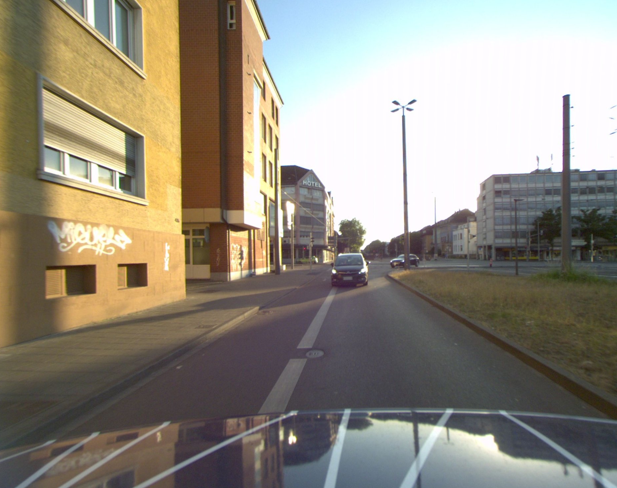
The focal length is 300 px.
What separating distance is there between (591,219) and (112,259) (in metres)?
76.4

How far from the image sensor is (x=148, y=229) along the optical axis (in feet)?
29.1

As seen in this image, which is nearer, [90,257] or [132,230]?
[90,257]

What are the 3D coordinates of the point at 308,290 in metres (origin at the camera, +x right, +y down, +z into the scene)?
(0.14, 2.27, 14.74)

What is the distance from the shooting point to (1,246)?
5.42 m

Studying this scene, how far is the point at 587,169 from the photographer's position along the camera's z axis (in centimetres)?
5888

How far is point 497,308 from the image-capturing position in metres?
7.70

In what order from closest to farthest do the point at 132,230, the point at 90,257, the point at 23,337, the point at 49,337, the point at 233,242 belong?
the point at 23,337 → the point at 49,337 → the point at 90,257 → the point at 132,230 → the point at 233,242

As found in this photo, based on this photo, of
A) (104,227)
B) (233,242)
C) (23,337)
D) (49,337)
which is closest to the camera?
(23,337)

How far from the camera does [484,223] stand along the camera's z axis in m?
70.0

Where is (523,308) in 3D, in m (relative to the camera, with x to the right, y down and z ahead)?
(5.93, 1.77, 7.50)

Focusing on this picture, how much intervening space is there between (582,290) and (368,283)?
29.9 feet

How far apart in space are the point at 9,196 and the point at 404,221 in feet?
77.7

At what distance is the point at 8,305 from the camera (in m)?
5.45

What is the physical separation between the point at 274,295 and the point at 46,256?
783 cm

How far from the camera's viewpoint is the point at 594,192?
59050 millimetres

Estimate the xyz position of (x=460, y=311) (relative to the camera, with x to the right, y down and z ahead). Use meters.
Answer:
(4.01, 1.75, 7.32)

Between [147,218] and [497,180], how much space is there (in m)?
79.8

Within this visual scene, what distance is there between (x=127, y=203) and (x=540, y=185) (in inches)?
3075

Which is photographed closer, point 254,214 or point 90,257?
point 90,257

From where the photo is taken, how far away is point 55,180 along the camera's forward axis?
6630mm

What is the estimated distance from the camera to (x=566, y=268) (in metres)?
11.9

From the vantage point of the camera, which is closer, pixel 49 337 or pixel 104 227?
pixel 49 337
